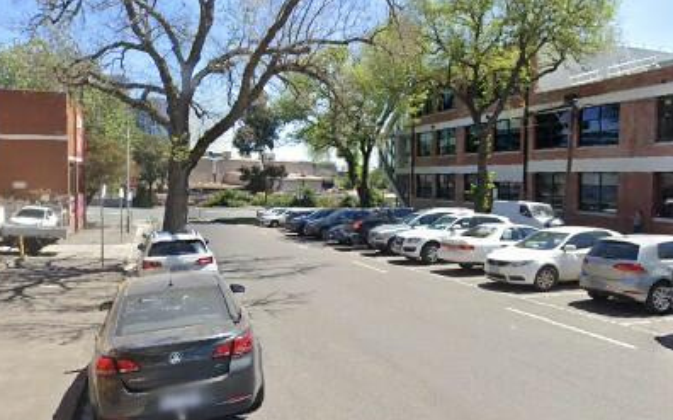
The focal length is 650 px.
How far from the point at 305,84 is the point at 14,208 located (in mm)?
14300

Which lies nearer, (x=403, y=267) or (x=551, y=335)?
(x=551, y=335)

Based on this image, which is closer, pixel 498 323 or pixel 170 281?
pixel 170 281

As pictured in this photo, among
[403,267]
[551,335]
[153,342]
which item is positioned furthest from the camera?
[403,267]

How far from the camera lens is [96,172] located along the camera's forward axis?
46.4 metres

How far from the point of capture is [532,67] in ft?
102

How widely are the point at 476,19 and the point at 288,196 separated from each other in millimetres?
48362

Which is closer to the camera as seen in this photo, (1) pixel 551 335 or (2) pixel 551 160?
(1) pixel 551 335

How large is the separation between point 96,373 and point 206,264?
25.2 ft

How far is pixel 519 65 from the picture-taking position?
29.3m

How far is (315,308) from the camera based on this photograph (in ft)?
42.1

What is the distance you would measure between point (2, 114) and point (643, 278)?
3087cm

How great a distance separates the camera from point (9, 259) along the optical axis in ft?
70.6

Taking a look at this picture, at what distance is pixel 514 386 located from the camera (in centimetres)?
739

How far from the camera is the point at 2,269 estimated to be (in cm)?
1884

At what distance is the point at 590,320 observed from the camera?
38.2 ft

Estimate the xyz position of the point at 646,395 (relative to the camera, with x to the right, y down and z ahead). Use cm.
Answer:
(339, 202, 711)

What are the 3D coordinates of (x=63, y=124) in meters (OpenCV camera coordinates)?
(-13.89, -4.33, 32.91)

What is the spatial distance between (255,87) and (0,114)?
57.4 ft

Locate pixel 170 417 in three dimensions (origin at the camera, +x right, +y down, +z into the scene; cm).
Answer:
(-144, 180, 564)

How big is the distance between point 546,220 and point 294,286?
45.8 ft

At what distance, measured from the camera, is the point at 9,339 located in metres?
9.78

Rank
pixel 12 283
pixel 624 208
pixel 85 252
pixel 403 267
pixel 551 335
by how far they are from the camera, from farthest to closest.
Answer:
1. pixel 624 208
2. pixel 85 252
3. pixel 403 267
4. pixel 12 283
5. pixel 551 335
